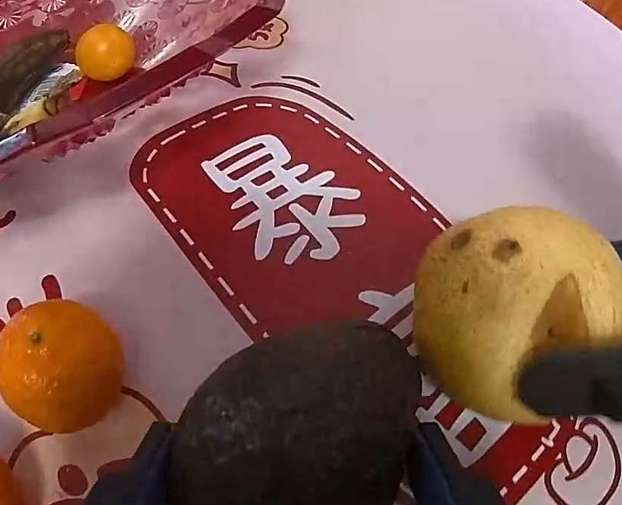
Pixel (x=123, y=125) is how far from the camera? 204 mm.
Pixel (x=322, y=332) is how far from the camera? 110 mm.
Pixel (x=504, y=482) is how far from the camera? 133 mm.
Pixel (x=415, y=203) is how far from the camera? 194 mm.
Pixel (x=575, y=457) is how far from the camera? 139 mm.
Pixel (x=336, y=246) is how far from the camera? 177 mm.
